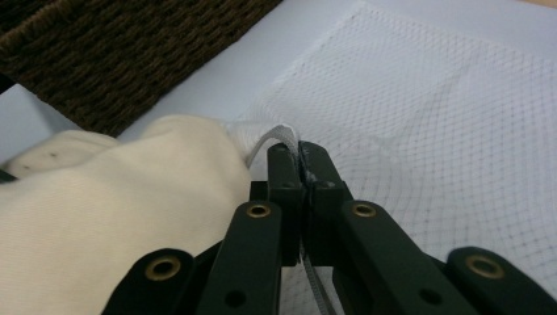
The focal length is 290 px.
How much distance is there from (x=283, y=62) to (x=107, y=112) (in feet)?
0.608

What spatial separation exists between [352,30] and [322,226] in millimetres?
272

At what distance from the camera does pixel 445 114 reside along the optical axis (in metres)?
0.220

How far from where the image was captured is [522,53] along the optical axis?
229 mm

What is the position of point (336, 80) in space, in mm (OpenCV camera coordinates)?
(56, -73, 267)

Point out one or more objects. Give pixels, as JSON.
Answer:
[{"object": "white mesh laundry bag", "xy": [447, 124]}]

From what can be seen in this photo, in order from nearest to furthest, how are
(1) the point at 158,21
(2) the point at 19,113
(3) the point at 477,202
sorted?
1. (3) the point at 477,202
2. (1) the point at 158,21
3. (2) the point at 19,113

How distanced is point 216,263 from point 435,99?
0.765 ft

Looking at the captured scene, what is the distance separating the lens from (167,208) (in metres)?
0.167

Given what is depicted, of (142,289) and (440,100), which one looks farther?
(440,100)

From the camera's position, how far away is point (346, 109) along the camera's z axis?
24.7 cm

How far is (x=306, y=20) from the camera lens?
32.7 centimetres

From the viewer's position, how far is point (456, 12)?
272 mm

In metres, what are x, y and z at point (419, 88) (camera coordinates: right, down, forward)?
(0.120, -0.059, 0.239)

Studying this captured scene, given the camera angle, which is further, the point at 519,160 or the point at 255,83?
the point at 255,83

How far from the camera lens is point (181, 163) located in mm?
178

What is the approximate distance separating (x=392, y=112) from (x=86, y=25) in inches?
10.40

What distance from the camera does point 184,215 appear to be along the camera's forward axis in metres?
0.170
